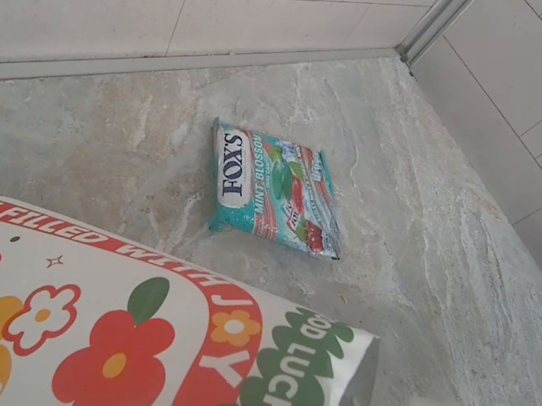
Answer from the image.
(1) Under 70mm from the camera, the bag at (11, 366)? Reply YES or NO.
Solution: NO
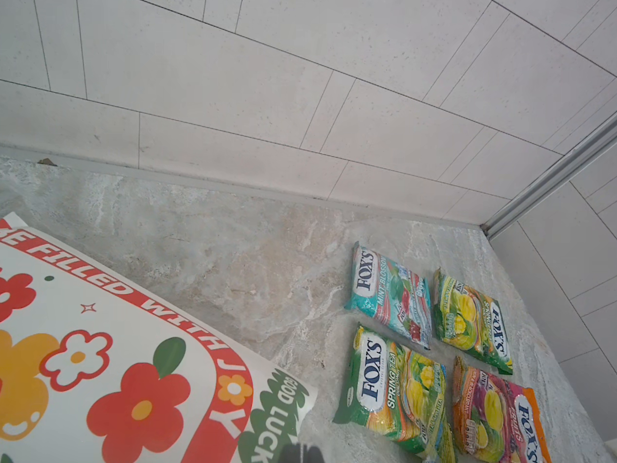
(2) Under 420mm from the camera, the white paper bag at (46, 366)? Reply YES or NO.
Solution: YES
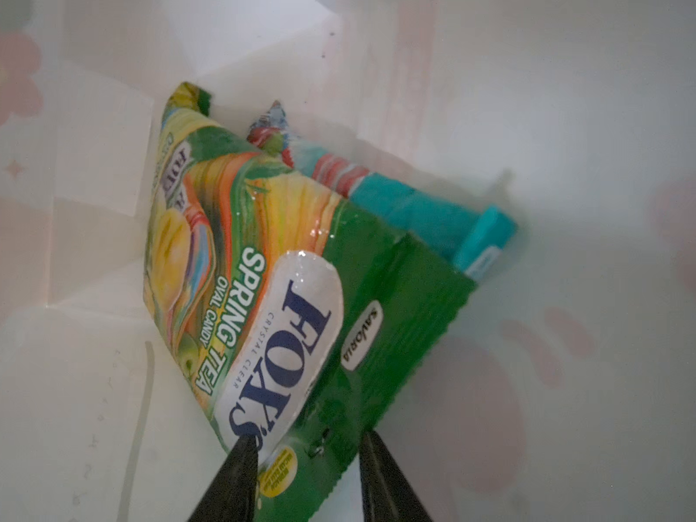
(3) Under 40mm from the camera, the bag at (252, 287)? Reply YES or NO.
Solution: NO
